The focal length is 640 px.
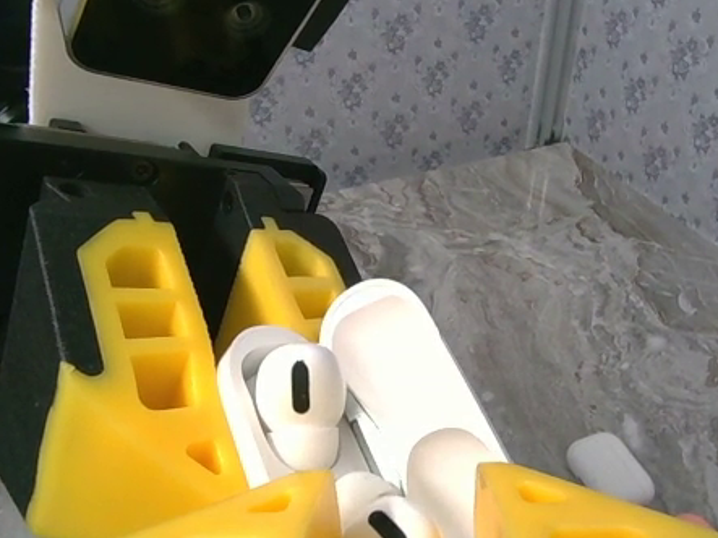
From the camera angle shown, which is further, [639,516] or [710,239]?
[710,239]

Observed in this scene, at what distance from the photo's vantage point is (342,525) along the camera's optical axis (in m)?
0.09

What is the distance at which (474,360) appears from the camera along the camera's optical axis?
1.793ft

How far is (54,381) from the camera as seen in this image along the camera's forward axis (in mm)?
106

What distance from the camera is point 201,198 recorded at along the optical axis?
0.512 ft

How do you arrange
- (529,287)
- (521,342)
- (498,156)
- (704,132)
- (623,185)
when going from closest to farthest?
(521,342)
(529,287)
(704,132)
(623,185)
(498,156)

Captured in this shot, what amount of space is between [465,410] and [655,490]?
41.0 cm

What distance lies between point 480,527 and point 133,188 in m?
0.10

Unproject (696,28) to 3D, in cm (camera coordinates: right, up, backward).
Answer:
(36.1, 25.8, -64.6)

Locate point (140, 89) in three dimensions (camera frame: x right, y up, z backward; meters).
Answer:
(-0.048, 0.039, -0.140)

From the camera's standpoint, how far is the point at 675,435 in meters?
0.47

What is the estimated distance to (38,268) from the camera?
11.5 centimetres

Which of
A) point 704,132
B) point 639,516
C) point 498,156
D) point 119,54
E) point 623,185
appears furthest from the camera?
point 498,156

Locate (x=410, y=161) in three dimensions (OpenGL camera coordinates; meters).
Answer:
(0.073, 0.150, -0.878)

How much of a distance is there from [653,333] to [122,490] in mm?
555

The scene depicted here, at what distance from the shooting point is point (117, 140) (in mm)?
142

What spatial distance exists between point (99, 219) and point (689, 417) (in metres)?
0.49

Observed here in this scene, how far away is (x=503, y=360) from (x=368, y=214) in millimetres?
262

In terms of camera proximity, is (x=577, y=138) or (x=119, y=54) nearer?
(x=119, y=54)

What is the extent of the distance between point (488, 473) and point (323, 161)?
0.76m

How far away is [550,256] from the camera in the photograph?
660 millimetres

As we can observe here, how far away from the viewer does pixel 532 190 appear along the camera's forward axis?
2.519 ft

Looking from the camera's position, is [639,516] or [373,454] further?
[373,454]
